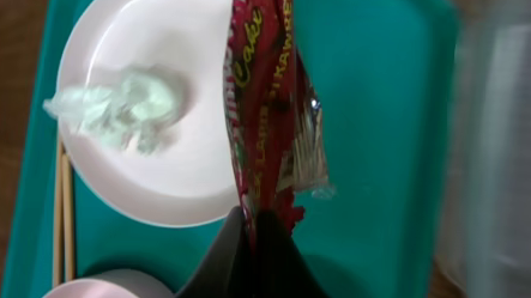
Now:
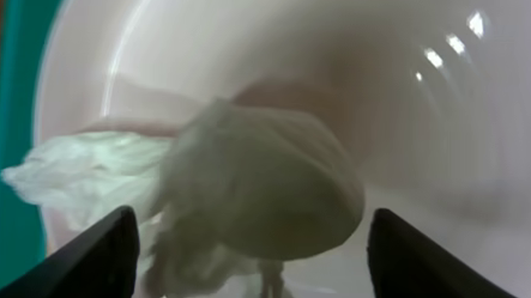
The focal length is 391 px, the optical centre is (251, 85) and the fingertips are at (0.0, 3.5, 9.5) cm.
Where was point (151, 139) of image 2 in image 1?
[108, 91]
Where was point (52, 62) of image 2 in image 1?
[64, 57]
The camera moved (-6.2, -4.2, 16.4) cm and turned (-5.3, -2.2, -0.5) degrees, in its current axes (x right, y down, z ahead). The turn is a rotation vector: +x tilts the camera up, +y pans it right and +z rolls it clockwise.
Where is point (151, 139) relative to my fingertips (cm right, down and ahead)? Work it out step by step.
Same point in image 1: (108, 91)
Lens distortion: small
Corrected for the turn = (108, 91) rotated by (5.3, 2.2, 0.5) degrees = (125, 54)
Parallax in y = 54 − 139 = -85 px
Pixels from centre = 54 − 85 = -31 px
Depth = (focal length × move down − pixels from centre × move ahead) ÷ parallax = (391 × (-4.2) − (-31) × 16.4) ÷ (-85) = (-1642.2 − (-508.4)) ÷ (-85) = -1133.8 ÷ (-85) = 13.3 cm
Right of the camera = (x − centre x) × depth ÷ focal length = (151 − 251) × 13.3 ÷ 391 = -3.4 cm
Down from the camera = (y − centre y) × depth ÷ focal length = (139 − 85) × 13.3 ÷ 391 = 1.8 cm
From the fingertips = (right, down, depth) − fingertips = (-3.4, 1.8, 13.3) − (0.0, 3.5, 9.5) = (-3.4, -1.7, 3.8) cm
Between the fingers? no
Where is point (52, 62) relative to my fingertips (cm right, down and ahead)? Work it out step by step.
Same point in image 1: (64, 57)
Lens distortion: small
Corrected for the turn = (64, 57) rotated by (5.3, 2.2, 0.5) degrees = (81, 20)
Parallax in y = 20 − 62 = -42 px
Pixels from centre = 20 − 85 = -65 px
Depth = (focal length × move down − pixels from centre × move ahead) ÷ parallax = (391 × (-4.2) − (-65) × 16.4) ÷ (-42) = (-1642.2 − (-1066)) ÷ (-42) = -576.2 ÷ (-42) = 13.7 cm
Right of the camera = (x − centre x) × depth ÷ focal length = (52 − 251) × 13.7 ÷ 391 = -7.0 cm
Down from the camera = (y − centre y) × depth ÷ focal length = (62 − 85) × 13.7 ÷ 391 = -0.8 cm
From the fingertips = (right, down, depth) − fingertips = (-7.0, -0.8, 13.7) − (0.0, 3.5, 9.5) = (-7.0, -4.3, 4.2) cm
Between the fingers? no
